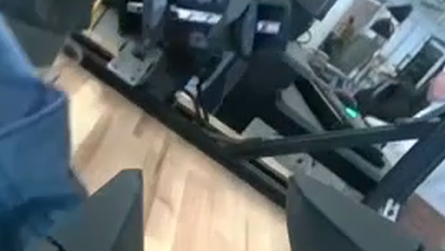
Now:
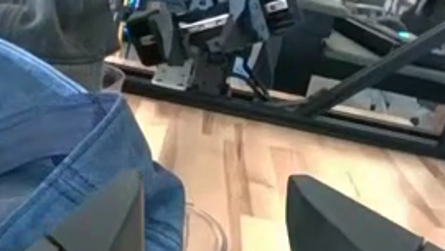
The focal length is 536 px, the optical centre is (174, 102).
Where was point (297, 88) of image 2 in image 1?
[237, 124]
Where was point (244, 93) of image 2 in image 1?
[187, 110]
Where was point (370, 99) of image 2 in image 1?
[298, 163]
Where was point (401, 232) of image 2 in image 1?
on the gripper
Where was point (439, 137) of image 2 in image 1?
hidden
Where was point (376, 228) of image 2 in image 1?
on the gripper
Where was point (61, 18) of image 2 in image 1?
out of view
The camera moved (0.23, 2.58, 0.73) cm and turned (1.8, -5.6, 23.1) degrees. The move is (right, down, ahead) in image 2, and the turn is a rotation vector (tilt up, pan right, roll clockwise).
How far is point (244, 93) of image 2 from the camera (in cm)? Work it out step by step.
Match in image 1: (187, 110)
Lens distortion: small
Without the rotation = (187, 110) rotated by (-1.8, 5.6, -23.1) degrees = (244, 110)
Disparity in y = 110 - 93 = 17 px
Pixels from centre = 110 - 102 = 8 px
Depth = (focal length × move down - pixels from centre × move ahead) / disparity = (536 × 2.58 - 8 × 0.73) / 17 = (1382.88 - 5.84) / 17 = 1377.04 / 17 = 81.0 cm
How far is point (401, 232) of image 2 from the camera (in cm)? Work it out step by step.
Match in image 1: it moves with the camera, so can't triangulate
Depth by eye ≈ 7.9 cm
